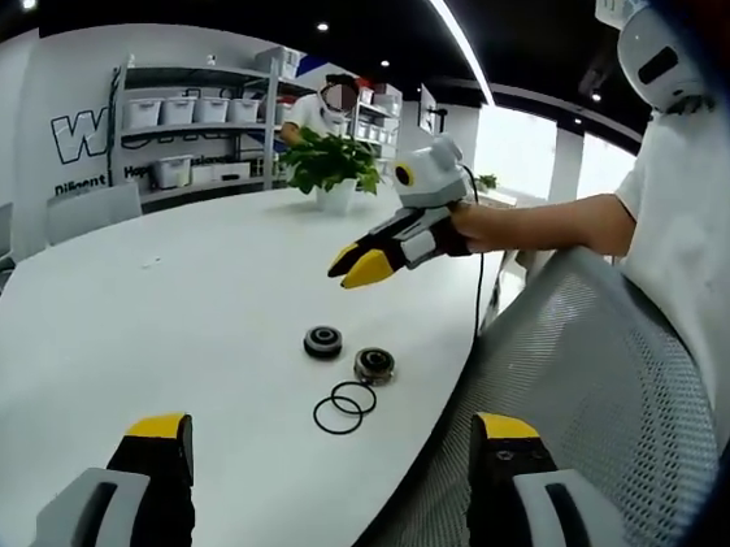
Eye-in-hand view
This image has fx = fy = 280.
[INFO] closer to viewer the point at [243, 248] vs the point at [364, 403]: The point at [364, 403]
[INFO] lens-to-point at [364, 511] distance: 14.3 centimetres
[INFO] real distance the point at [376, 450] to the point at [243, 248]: 51.3 centimetres
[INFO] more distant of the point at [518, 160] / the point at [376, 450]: The point at [518, 160]
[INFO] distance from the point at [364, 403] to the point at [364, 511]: 11.0 centimetres
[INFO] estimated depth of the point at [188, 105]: 157.2 centimetres
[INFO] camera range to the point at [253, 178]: 239.5 centimetres
